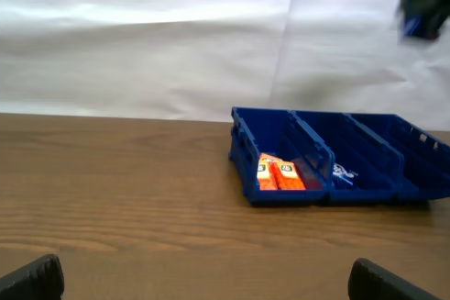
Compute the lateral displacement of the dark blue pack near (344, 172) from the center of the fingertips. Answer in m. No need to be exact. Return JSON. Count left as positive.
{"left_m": -0.19}
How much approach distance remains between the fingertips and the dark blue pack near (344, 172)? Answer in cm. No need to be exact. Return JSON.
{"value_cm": 33}
